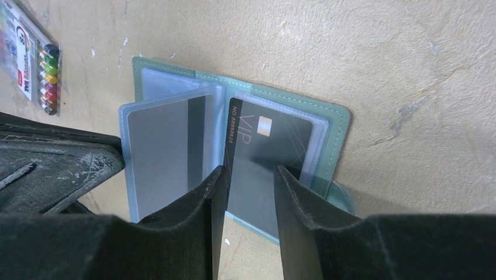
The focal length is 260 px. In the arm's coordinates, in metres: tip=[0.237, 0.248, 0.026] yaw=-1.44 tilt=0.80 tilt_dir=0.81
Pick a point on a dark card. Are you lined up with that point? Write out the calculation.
Dark card: pixel (267, 138)
Going straight down, the gripper lands at: (260, 163)
Error right in the picture: about 0.004 m
Error up in the picture: about 0.018 m
Picture right, in the arm's axes = (cos(yaw), sin(yaw)) = (cos(-1.44), sin(-1.44)) = (0.130, -0.991)
Picture up, in the arm's axes = (-sin(yaw), cos(yaw)) = (0.991, 0.130)
Move = error right * picture right + error up * picture up = 0.004 * (0.130, -0.991) + 0.018 * (0.991, 0.130) = (0.018, -0.002) m
New position = tip + move = (0.237, 0.248) + (0.018, -0.002) = (0.255, 0.246) m
Length of the move = sqrt(0.018^2 + (-0.002)^2) = 0.018 m
Lined up (within 0.02 m)? 0.018 < 0.02, so yes
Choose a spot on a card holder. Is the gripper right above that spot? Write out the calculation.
Card holder: pixel (164, 128)
Going straight down, the gripper lands at: (260, 163)
Error right in the picture: about -0.032 m
Error up in the picture: about 0.028 m
Picture right, in the arm's axes = (cos(yaw), sin(yaw)) = (cos(-1.44), sin(-1.44)) = (0.130, -0.991)
Picture up, in the arm's axes = (-sin(yaw), cos(yaw)) = (0.991, 0.130)
Move = error right * picture right + error up * picture up = -0.032 * (0.130, -0.991) + 0.028 * (0.991, 0.130) = (0.024, 0.035) m
New position = tip + move = (0.237, 0.248) + (0.024, 0.035) = (0.261, 0.283) m
Length of the move = sqrt(0.024^2 + 0.035^2) = 0.042 m
Lined up (within 0.02 m)? 0.042 >= 0.02, so no
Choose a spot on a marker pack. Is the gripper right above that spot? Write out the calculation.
Marker pack: pixel (30, 49)
Going straight down, the gripper lands at: (260, 163)
Error right in the picture: about -0.283 m
Error up in the picture: about 0.078 m
Picture right, in the arm's axes = (cos(yaw), sin(yaw)) = (cos(-1.44), sin(-1.44)) = (0.130, -0.991)
Picture up, in the arm's axes = (-sin(yaw), cos(yaw)) = (0.991, 0.130)
Move = error right * picture right + error up * picture up = -0.283 * (0.130, -0.991) + 0.078 * (0.991, 0.130) = (0.041, 0.291) m
New position = tip + move = (0.237, 0.248) + (0.041, 0.291) = (0.278, 0.539) m
Length of the move = sqrt(0.041^2 + 0.291^2) = 0.294 m
Lined up (within 0.02 m)? 0.294 >= 0.02, so no
